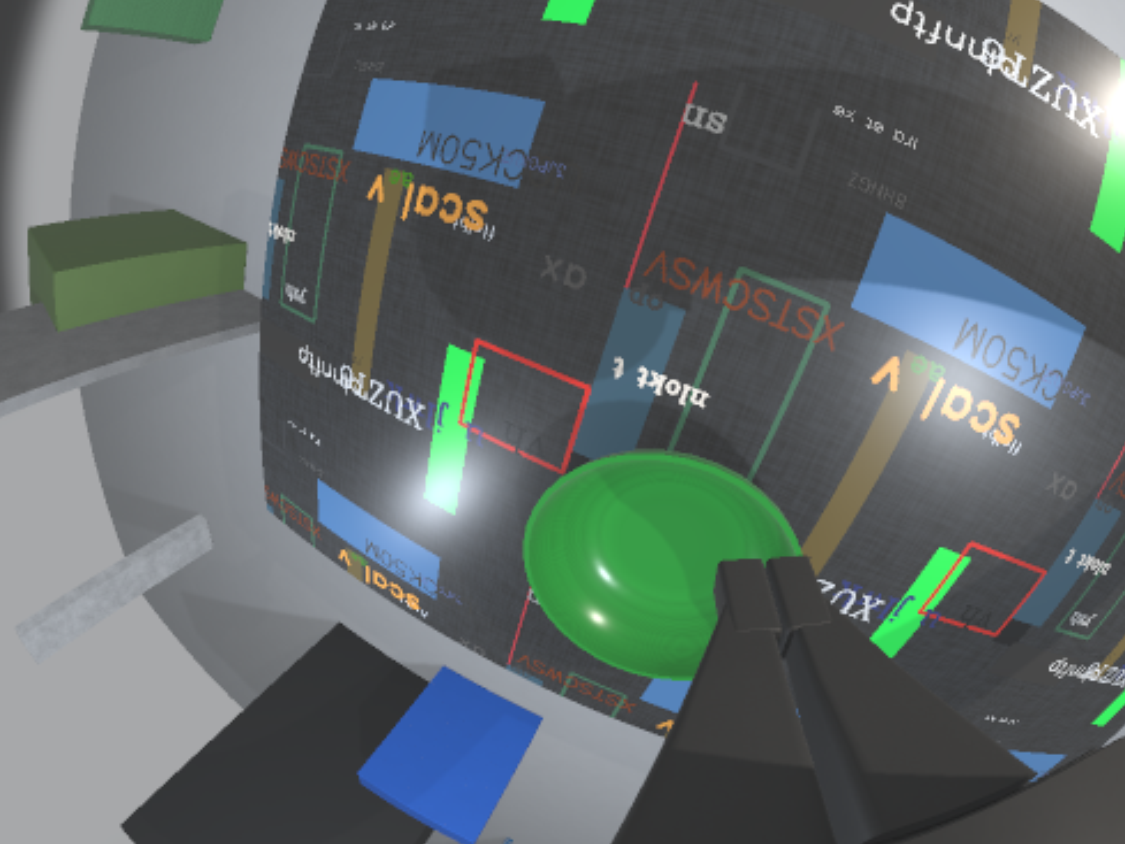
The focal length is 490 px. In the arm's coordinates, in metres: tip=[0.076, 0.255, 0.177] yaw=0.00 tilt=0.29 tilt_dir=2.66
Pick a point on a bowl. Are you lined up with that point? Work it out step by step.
Bowl: at (645, 555)
Going straight down, the gripper lands at: (764, 386)
Gap right in the picture ≈ -0.054 m
Gap up in the picture ≈ -0.101 m
Picture right, in the arm's axes = (cos(yaw), sin(yaw)) = (cos(0.00), sin(0.00)) = (1.000, 0.000)
Picture up, in the arm's axes = (-sin(yaw), cos(yaw)) = (0.000, 1.000)
Move = gap right × picture right + gap up × picture up = -0.054 × (1.000, 0.000) + (-0.101) × (0.000, 1.000) = (-0.054, -0.101) m
New position = tip + move = (0.076, 0.255) + (-0.054, -0.101) = (0.022, 0.154) m
Length of the move = √((-0.054)² + (-0.101)²) = 0.115 m
Lined up (within 0.02 m)? 0.115 ≥ 0.02, so no
